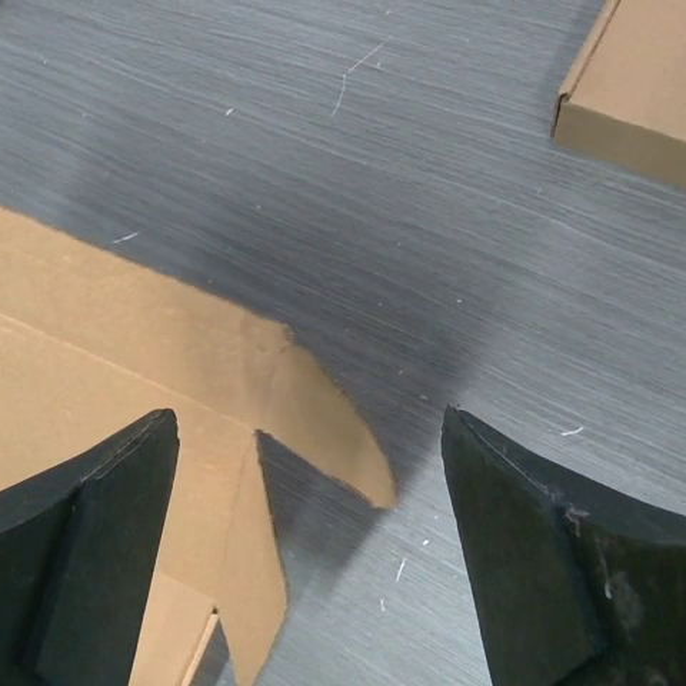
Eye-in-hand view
**Find the distance between the box at pixel [16, 342] and the camera. Give it in cm. A rough figure will do.**
Roughly 22 cm.

**Would the gripper have to move left or right to meet the box at pixel [16, 342]?**
Left, I think.

